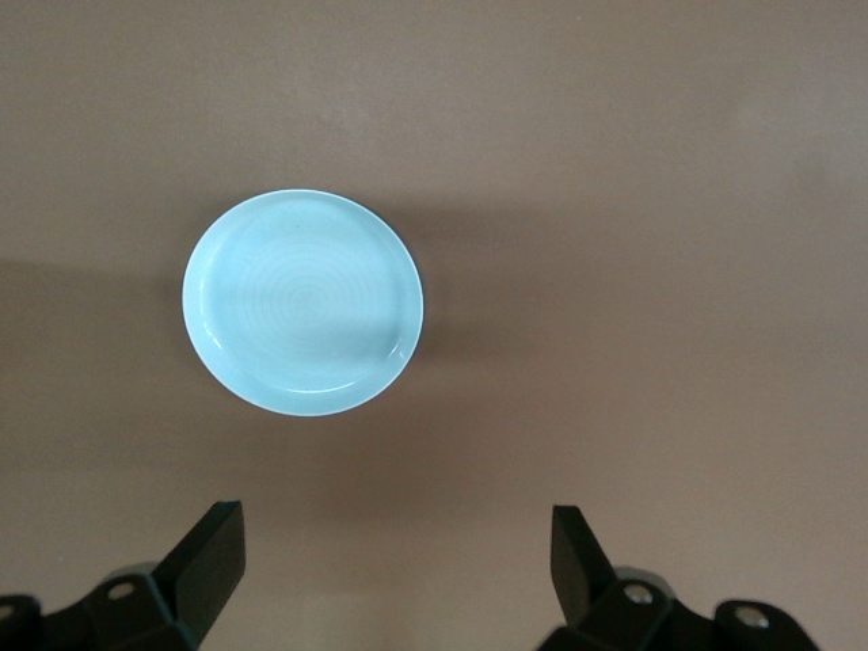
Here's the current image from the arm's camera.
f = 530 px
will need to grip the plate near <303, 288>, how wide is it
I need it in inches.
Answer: 7.3
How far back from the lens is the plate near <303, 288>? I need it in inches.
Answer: 16.6
